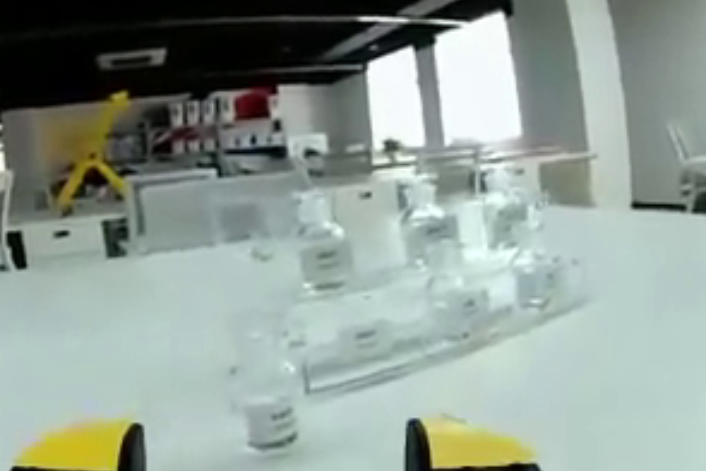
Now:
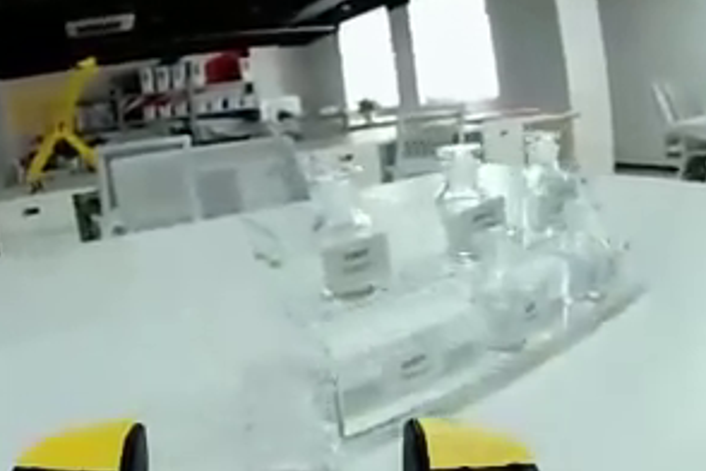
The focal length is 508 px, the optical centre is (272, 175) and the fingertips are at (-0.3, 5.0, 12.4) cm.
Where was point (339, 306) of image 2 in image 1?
[312, 295]
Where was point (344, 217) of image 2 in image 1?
[321, 227]
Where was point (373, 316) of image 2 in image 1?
[338, 304]
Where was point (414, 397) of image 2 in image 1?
[368, 366]
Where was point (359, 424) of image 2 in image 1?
[323, 385]
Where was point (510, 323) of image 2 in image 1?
[451, 316]
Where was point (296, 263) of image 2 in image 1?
[280, 259]
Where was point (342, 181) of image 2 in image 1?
[320, 199]
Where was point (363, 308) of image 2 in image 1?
[331, 298]
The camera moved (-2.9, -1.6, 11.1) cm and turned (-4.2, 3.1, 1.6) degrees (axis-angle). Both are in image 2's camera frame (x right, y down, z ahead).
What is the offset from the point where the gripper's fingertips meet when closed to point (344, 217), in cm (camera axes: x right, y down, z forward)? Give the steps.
In image 1: (321, 227)
Lens distortion: small
Corrected for the turn = (321, 227) rotated by (4.2, -3.1, -1.6) degrees = (294, 188)
Shift in x = 294 - 344 = -50 px
Pixels from centre = 294 - 272 = 22 px
Depth = (focal length * move right - pixels from centre * move ahead) / shift = (508 * (-2.9) - 22 * 11.1) / (-50) = (-1473.2 - 244.2) / (-50) = -1717.4 / (-50) = 34.3 cm
Right of the camera = (x - centre x) * depth / focal length = (344 - 272) * 34.3 / 508 = 4.9 cm
Down from the camera = (y - centre y) * depth / focal length = (217 - 175) * 34.3 / 508 = 2.8 cm
Offset = (right, down, depth) - fingertips = (4.9, 2.8, 34.3) - (-0.3, 5.0, 12.4) = (5.2, -2.2, 21.9) cm
Would the fingertips close on that exact spot? no
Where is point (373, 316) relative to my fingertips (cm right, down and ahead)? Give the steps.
In image 1: (338, 304)
Lens distortion: small
Corrected for the turn = (338, 304) rotated by (4.2, -3.1, -1.6) degrees = (312, 263)
Shift in x = 312 - 373 = -61 px
Pixels from centre = 312 - 272 = 40 px
Depth = (focal length * move right - pixels from centre * move ahead) / shift = (508 * (-2.9) - 40 * 11.1) / (-61) = (-1473.2 - 444) / (-61) = -1917.2 / (-61) = 31.4 cm
Right of the camera: about 6.5 cm
Down from the camera: about 9.0 cm
Offset = (right, down, depth) - fingertips = (6.5, 9.0, 31.4) - (-0.3, 5.0, 12.4) = (6.8, 4.0, 19.0) cm
Would the fingertips close on that exact spot? no
